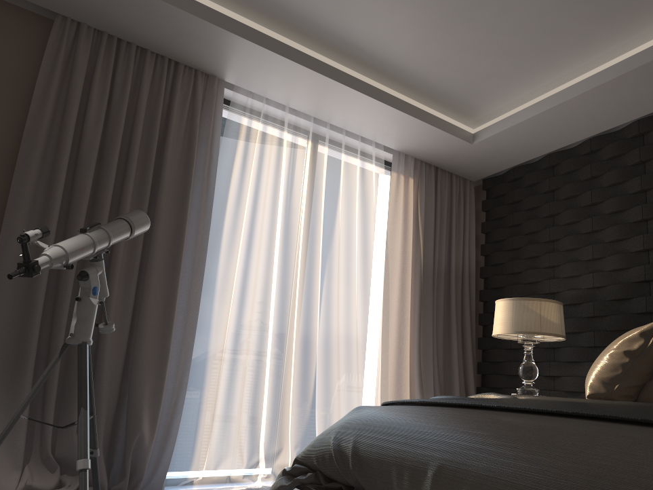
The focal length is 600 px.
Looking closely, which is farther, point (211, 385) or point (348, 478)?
point (211, 385)

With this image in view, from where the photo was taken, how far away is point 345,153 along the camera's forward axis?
455 cm

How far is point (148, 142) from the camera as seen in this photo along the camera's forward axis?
3.60m

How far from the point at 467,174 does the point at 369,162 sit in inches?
40.4

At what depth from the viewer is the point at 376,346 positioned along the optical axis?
4.44 meters

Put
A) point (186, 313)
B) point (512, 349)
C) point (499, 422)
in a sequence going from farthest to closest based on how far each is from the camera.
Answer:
point (512, 349) > point (186, 313) > point (499, 422)

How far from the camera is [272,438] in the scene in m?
3.87

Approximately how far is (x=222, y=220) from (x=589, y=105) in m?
2.48

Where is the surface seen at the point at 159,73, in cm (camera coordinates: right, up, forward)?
(-100, 104, 373)

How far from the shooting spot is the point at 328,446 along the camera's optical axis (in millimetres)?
2282

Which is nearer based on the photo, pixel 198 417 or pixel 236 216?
pixel 198 417

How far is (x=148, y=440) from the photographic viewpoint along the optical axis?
126 inches

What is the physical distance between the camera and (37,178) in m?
3.26

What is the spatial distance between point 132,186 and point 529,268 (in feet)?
9.51

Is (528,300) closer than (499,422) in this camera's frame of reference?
No

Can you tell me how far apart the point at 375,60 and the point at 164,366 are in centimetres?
224

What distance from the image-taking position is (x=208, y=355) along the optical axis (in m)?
3.67

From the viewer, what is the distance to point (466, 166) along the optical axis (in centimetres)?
495

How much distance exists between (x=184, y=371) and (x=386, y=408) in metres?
1.58

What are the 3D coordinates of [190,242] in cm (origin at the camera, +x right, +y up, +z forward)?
(-79, 2, 364)

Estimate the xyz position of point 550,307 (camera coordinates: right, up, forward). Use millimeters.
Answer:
(1380, -385, 3567)

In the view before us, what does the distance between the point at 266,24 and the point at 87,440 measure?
2426 millimetres

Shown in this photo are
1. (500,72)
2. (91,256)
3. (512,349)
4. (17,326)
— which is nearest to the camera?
(91,256)
